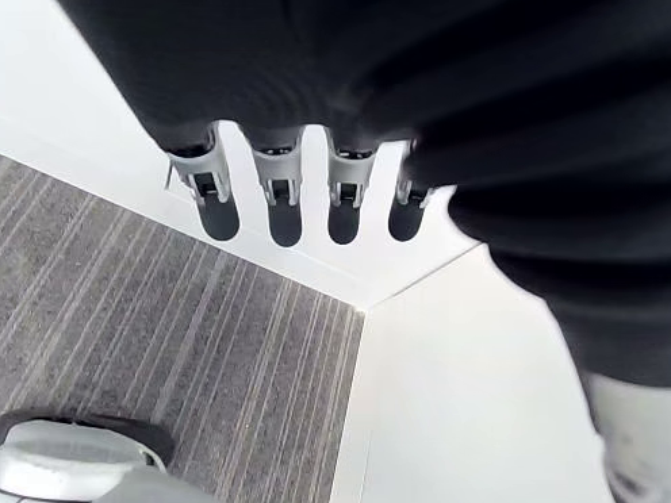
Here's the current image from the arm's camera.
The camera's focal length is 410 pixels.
A straight line from the spot at pixel (622, 238) to the grey striped floor at (123, 315) would be 25 in long.
The camera depth at the spot at pixel (23, 123) is 21 in.
For the grey striped floor at (123, 315) versus the spot at pixel (494, 65), closer to the camera is the spot at pixel (494, 65).
Measured point to point, the spot at pixel (23, 123) and the spot at pixel (72, 238) are 6 in apart.
The z-distance from the camera to the spot at pixel (413, 23) is 2 in.
